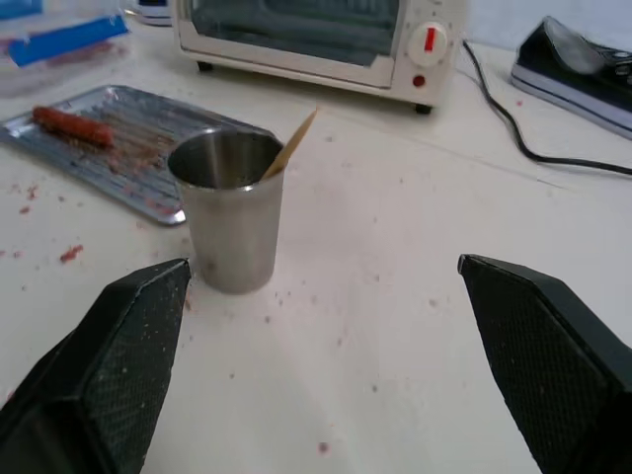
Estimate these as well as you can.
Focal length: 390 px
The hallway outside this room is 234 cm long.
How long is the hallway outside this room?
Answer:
234 cm
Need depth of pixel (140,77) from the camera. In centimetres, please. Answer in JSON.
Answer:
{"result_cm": 50.4}
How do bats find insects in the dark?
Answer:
Many bats make high-pitched calls and listen for the echoes.
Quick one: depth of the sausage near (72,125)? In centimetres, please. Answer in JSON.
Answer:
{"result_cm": 35.6}
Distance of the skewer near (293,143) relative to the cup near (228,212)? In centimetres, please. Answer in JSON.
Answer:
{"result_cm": 5.1}
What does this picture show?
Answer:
A metal cup with a wooden stick in it stands on a white table between two black gripper fingers, with a metal tray and a toaster oven behind it.
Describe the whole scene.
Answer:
A white tabletop scattered with small reddish crumbs holds a metal cup with a wooden stick leaning in it. Behind the cup are a metal tray with a red sausage-like item on it, a light-coloured toaster oven and a black cord. Two black gripper fingers reach in from the lower left and right.
